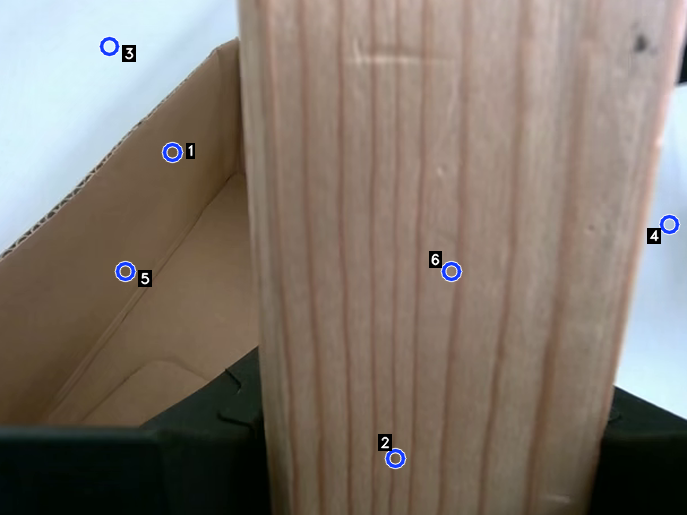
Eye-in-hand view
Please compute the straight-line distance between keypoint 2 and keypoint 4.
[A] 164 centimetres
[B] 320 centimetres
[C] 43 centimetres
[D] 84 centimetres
C
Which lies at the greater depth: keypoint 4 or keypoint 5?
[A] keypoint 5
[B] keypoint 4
B
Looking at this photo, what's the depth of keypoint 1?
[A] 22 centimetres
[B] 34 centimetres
A
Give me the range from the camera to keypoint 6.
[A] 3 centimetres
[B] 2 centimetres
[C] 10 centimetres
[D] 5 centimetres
D
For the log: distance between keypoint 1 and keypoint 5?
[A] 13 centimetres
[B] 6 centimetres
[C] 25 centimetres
B
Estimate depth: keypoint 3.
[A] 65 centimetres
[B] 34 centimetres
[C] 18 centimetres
B
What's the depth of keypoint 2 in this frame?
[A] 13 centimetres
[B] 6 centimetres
B
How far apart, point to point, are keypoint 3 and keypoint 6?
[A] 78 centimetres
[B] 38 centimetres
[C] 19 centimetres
B
